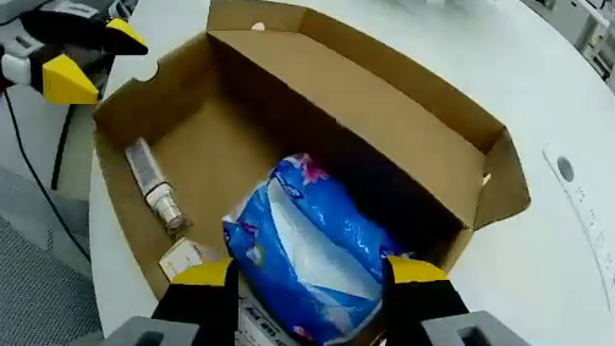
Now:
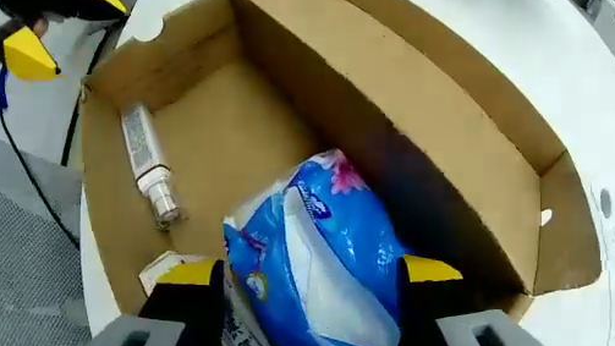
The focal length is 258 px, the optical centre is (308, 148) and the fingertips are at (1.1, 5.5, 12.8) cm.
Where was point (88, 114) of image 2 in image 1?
[98, 144]
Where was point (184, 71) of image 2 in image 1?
[176, 104]
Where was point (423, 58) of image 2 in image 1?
[369, 73]
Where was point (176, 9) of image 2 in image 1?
[168, 53]
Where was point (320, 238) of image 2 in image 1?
[299, 213]
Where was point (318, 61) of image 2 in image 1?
[282, 86]
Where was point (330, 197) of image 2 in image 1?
[302, 187]
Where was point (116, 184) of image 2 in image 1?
[129, 199]
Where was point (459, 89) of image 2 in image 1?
[401, 95]
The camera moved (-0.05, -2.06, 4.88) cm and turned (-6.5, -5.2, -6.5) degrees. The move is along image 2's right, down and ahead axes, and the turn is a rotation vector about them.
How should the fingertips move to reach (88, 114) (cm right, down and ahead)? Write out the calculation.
In image 1: (98, 144)
Lens distortion: too large to triangulate
Depth by eye ≈ 14.3 cm
Right of the camera ≈ -16.8 cm
Down from the camera ≈ -2.6 cm
Offset = (right, down, depth) − fingertips = (-16.8, -2.6, 14.3) − (1.1, 5.5, 12.8) = (-17.9, -8.1, 1.5) cm
If I closed now, would that point be between the fingertips? no
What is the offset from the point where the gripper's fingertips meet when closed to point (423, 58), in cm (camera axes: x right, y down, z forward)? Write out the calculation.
In image 1: (369, 73)
Lens distortion: too large to triangulate
Depth by eye ≈ 21.9 cm
Right of the camera ≈ 11.1 cm
Down from the camera ≈ -8.7 cm
Offset = (right, down, depth) − fingertips = (11.1, -8.7, 21.9) − (1.1, 5.5, 12.8) = (10.0, -14.2, 9.1) cm
If I closed now, would that point be between the fingertips? no
